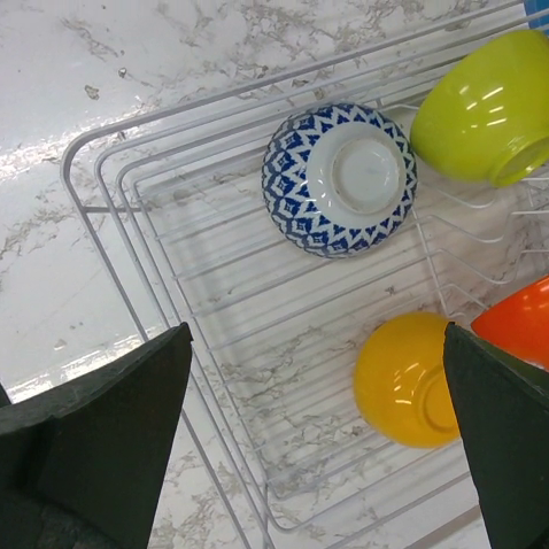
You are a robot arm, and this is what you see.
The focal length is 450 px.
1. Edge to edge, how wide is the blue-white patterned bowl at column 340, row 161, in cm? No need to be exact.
About 10 cm
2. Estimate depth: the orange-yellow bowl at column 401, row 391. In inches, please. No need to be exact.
About 13 in
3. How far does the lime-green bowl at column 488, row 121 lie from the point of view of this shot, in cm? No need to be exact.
About 28 cm
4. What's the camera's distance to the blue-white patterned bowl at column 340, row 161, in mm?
About 283 mm
